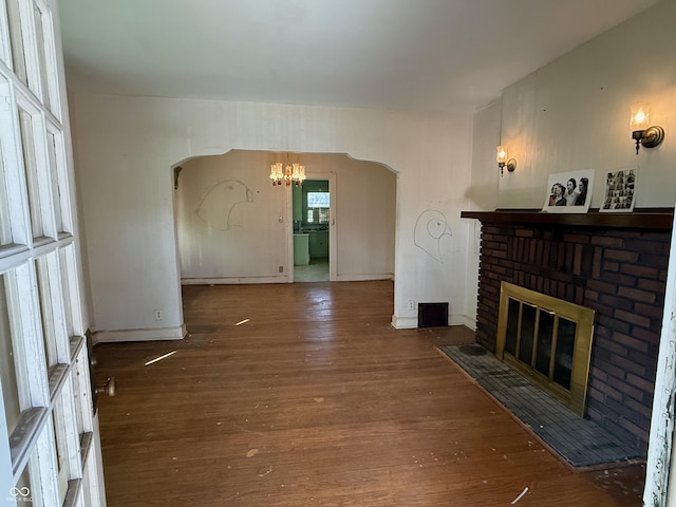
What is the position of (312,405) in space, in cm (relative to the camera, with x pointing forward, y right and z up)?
(256, -19, -112)

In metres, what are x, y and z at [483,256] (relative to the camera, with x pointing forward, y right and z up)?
(3.64, 1.53, -0.03)

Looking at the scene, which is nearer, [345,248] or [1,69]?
[1,69]

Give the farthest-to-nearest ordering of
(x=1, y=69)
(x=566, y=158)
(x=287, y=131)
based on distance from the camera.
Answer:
1. (x=287, y=131)
2. (x=566, y=158)
3. (x=1, y=69)

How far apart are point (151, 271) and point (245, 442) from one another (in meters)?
2.36

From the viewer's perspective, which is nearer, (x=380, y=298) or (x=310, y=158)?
(x=380, y=298)

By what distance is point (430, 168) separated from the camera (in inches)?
162

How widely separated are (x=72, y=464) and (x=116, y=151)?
3.56 m

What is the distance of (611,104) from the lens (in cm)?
231

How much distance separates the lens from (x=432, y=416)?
7.91 ft

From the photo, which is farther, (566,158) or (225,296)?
(225,296)

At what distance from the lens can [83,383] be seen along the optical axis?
36.3 inches

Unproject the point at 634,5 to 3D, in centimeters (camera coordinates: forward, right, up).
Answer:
(199, 171, 143)

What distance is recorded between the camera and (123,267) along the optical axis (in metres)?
3.69

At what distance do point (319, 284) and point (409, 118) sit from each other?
141 inches

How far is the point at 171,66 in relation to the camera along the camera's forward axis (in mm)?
2787

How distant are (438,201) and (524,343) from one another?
189cm

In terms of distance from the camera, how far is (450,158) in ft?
13.6

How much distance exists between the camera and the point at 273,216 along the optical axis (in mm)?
6617

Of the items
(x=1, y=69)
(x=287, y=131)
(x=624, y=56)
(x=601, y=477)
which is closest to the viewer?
(x=1, y=69)

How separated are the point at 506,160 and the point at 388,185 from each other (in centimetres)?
372

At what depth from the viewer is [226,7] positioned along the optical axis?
198cm

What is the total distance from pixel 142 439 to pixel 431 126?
158 inches
